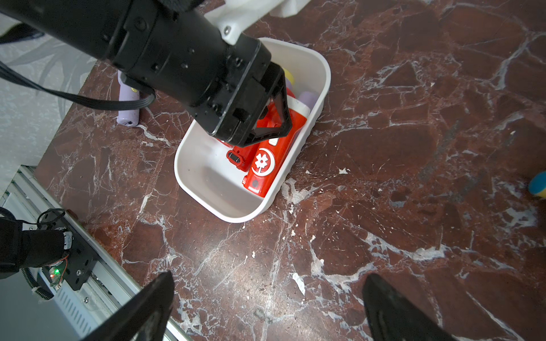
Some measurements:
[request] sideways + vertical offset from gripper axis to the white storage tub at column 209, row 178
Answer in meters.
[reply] left 0.103 meters; down 0.072 meters
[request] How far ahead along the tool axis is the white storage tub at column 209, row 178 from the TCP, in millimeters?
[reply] 233 millimeters
